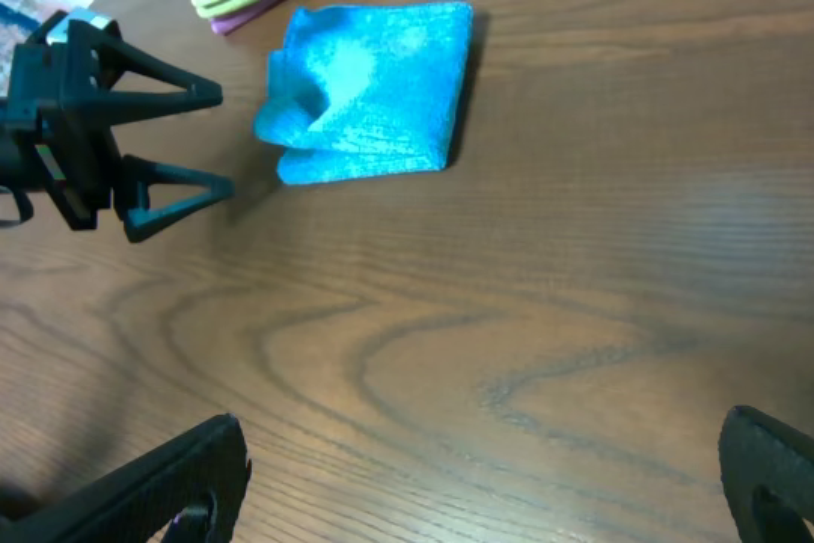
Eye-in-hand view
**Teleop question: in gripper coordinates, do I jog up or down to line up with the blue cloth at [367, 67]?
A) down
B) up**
B) up

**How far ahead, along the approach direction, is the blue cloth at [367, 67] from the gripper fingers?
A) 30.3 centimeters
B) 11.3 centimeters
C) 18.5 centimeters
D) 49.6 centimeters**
A) 30.3 centimeters

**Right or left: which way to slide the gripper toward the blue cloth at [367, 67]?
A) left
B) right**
A) left

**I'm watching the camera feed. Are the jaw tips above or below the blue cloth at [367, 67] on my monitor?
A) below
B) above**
A) below

